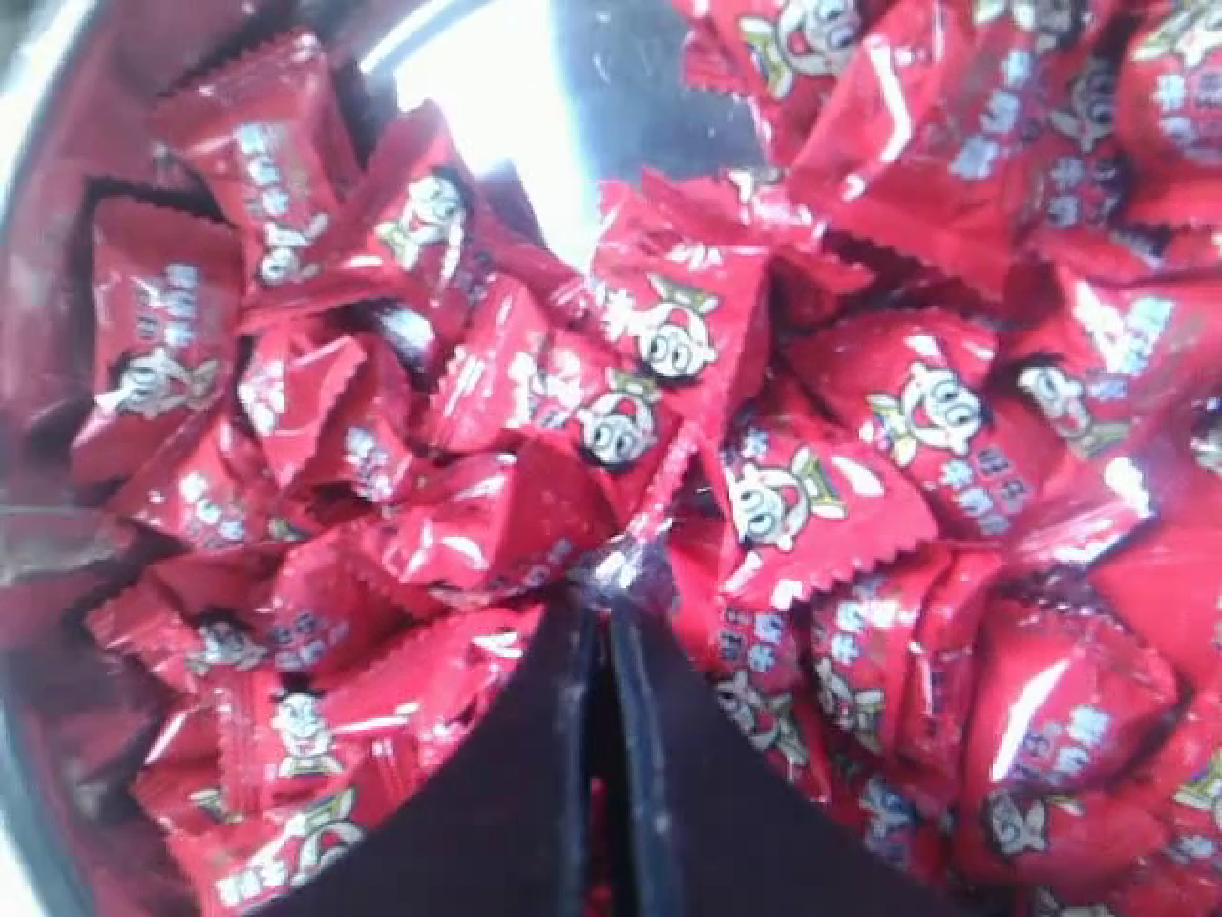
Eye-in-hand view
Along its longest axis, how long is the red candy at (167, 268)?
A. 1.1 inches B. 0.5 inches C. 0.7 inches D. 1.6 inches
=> D
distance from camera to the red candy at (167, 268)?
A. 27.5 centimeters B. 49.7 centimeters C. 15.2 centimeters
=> C
